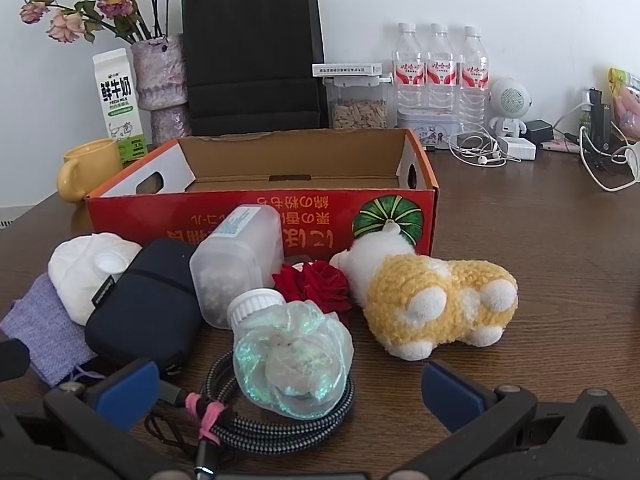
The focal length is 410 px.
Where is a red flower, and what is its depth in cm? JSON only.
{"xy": [319, 283], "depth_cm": 27.1}
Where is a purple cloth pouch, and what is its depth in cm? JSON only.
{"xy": [38, 320], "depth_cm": 25.3}
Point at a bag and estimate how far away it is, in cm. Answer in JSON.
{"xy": [252, 35], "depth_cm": 64.0}
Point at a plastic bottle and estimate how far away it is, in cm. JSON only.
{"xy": [410, 69], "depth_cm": 66.6}
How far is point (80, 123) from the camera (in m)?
0.915
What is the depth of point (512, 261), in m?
0.337
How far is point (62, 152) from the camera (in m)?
0.973
